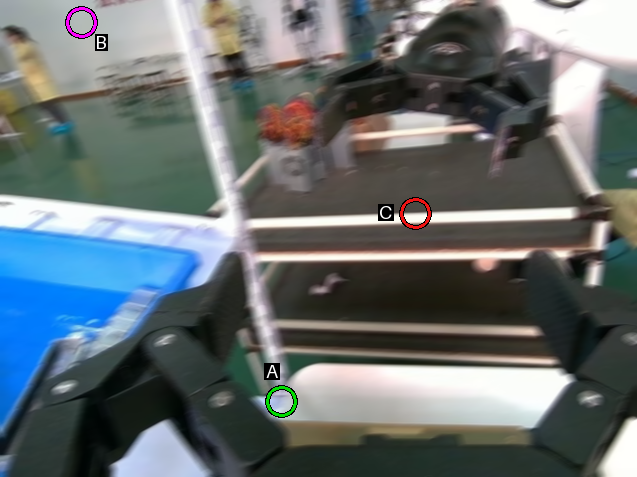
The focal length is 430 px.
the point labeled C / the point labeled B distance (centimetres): 627.5
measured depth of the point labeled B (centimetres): 583.3
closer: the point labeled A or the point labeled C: point labeled A
